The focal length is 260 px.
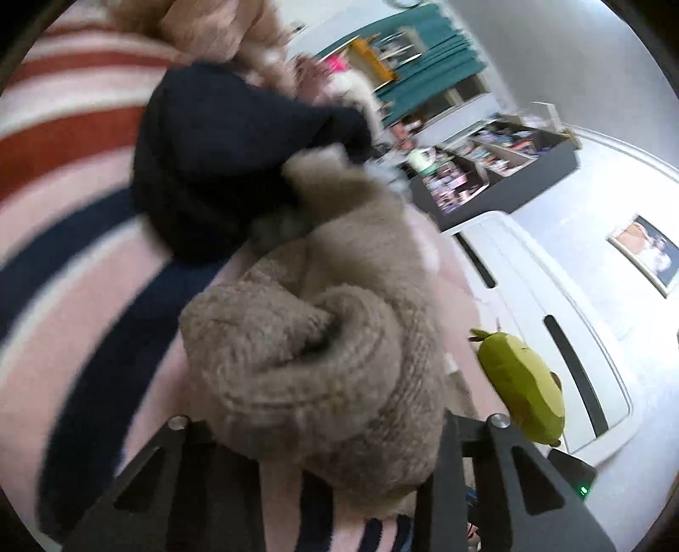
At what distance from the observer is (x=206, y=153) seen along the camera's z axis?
0.135 m

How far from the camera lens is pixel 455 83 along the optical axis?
202.6 cm

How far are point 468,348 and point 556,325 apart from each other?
1.647ft

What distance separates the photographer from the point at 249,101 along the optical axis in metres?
0.158

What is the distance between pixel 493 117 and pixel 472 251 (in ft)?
7.333

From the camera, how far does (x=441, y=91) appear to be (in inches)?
84.37

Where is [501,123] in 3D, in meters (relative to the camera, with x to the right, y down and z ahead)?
(1.679, -1.681, 1.890)

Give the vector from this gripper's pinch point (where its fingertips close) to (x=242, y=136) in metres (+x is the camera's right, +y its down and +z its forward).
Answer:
(-0.066, -0.139, 0.020)

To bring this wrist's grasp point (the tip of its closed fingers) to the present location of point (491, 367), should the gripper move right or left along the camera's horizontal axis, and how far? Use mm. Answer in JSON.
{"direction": "right", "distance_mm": 374}

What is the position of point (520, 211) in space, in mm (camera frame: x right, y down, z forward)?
(1228, -509, 1387)

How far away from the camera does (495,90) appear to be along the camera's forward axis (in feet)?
6.641

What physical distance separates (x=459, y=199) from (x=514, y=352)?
139.5 centimetres

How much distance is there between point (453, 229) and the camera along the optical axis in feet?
4.882

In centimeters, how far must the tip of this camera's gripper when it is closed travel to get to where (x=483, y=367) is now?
58.5

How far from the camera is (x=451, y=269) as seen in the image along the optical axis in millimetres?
1007

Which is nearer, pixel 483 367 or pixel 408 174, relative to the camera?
pixel 483 367

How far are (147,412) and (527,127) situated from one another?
2666 millimetres

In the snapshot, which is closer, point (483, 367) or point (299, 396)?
point (299, 396)

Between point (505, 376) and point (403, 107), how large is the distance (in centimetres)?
277.4

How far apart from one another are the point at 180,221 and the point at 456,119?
330.6 cm

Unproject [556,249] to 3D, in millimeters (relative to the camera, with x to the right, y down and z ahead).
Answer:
(1172, -199, 1023)

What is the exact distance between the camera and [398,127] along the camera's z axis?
8.201ft

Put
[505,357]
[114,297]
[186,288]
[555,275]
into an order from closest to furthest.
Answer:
[114,297], [186,288], [505,357], [555,275]

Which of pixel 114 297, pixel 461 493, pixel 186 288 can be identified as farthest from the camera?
pixel 186 288

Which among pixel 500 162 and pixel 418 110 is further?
pixel 418 110

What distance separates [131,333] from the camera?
0.331 ft

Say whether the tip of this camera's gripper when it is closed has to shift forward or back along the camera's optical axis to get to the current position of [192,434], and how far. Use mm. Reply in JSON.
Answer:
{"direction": "back", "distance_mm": 66}
